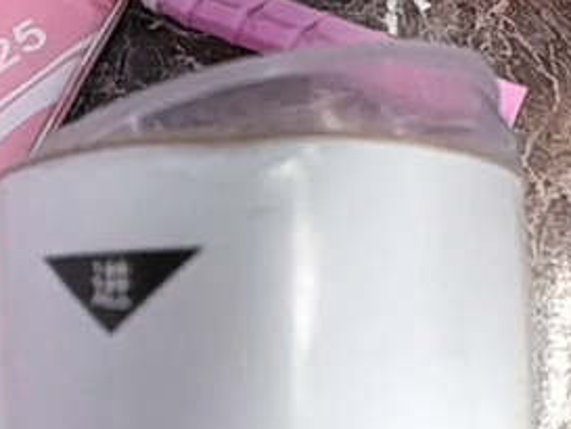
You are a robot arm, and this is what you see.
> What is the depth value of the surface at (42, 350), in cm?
Approximately 6.1 cm.
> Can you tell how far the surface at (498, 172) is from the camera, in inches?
I'd say 2.7 in.
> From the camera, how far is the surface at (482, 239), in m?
Depth: 0.064 m.
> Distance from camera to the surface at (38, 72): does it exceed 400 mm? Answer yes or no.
No
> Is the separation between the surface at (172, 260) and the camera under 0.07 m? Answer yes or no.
Yes
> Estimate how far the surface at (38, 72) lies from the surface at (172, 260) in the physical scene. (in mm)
Estimated: 272 mm.
